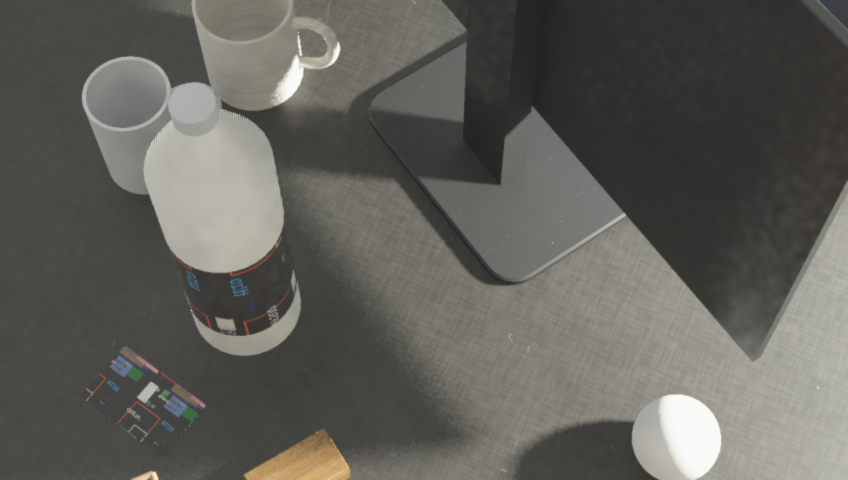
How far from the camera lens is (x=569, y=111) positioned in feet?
3.61

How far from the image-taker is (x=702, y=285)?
1.06 meters

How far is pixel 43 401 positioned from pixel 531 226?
16.52 inches

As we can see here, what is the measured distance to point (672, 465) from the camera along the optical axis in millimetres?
1086

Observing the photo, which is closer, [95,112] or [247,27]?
[95,112]

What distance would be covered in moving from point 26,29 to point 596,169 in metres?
0.55

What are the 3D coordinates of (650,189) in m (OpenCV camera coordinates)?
(0.162, -0.036, 1.050)

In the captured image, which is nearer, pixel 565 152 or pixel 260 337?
pixel 260 337

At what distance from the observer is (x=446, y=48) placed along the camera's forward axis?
1315 mm

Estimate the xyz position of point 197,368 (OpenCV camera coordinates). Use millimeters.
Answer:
(-182, 103, 1177)

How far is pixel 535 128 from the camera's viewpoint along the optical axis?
1265 millimetres

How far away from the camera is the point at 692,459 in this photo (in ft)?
3.56

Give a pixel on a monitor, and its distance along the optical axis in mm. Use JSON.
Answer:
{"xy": [650, 125], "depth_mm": 995}

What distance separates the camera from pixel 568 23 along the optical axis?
101.9 centimetres

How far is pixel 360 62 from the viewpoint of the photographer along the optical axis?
1308mm

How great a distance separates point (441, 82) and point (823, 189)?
19.79 inches

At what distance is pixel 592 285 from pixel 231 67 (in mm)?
351

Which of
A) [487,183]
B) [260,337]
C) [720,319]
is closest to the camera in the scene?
[720,319]
